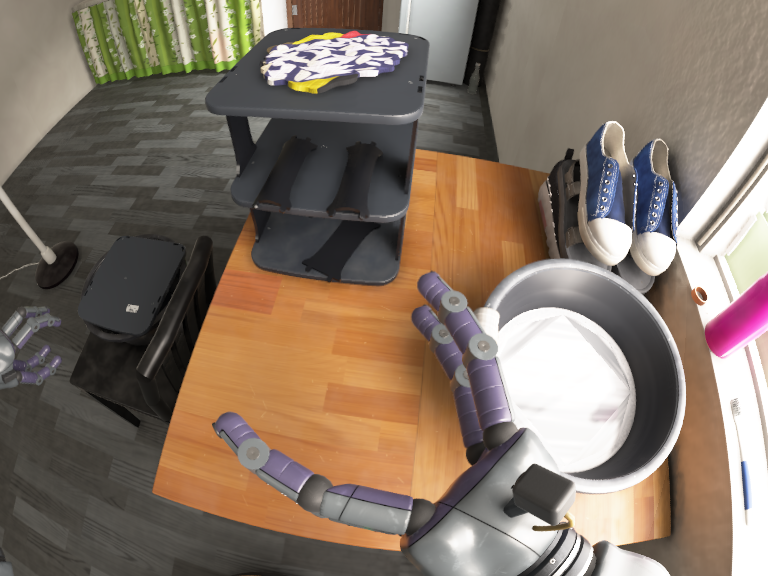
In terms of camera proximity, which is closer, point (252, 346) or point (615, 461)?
point (615, 461)

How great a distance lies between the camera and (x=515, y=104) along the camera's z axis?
5.505 ft

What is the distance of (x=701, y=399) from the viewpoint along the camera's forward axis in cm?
42.2

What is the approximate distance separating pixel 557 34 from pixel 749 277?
3.729 ft

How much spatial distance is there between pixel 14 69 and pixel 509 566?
3618mm

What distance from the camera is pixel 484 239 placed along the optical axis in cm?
67.0

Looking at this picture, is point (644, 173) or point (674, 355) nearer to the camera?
point (674, 355)

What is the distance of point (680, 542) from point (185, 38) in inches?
139.90

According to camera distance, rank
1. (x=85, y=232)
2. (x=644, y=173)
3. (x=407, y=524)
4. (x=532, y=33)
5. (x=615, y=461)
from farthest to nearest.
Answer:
(x=85, y=232), (x=532, y=33), (x=644, y=173), (x=615, y=461), (x=407, y=524)

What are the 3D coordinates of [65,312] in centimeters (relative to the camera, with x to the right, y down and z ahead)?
(-143.9, 11.1, 132.5)

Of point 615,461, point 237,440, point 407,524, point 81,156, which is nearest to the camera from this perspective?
point 407,524

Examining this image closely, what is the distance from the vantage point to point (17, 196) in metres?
1.732

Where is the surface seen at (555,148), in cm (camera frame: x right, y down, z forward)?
(57.7, -46.9, 115.2)

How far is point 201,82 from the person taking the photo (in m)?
2.430

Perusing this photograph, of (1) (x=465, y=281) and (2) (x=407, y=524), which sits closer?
(2) (x=407, y=524)

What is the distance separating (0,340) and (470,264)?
85.9 cm

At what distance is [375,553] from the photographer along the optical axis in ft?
3.191

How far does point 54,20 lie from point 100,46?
52.4cm

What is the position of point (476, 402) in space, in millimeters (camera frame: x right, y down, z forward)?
(59, 73, 233)

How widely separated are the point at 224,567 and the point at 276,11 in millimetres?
3333

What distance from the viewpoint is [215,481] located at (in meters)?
0.422

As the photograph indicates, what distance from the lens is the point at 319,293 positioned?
0.588 m

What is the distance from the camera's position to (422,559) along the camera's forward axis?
17.0 centimetres
